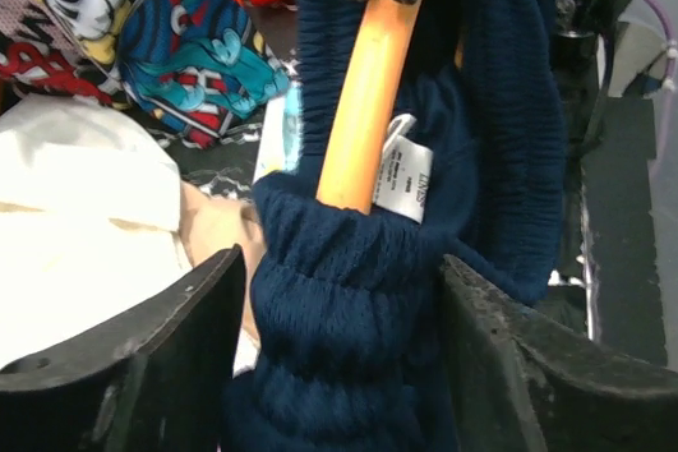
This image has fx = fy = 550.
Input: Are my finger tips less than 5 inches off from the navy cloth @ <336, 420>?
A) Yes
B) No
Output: A) Yes
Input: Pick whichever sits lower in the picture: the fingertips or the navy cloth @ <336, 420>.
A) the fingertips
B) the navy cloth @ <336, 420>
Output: B) the navy cloth @ <336, 420>
